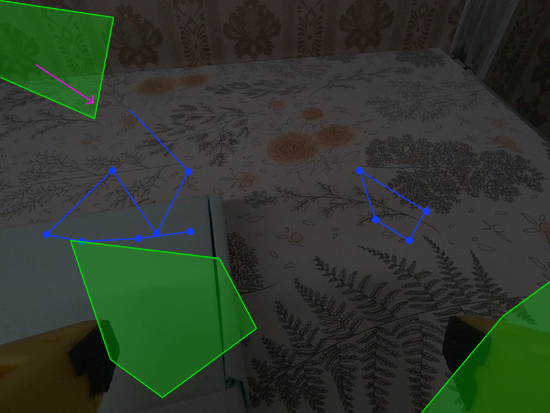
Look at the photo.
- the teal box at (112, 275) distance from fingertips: 0.09 m.
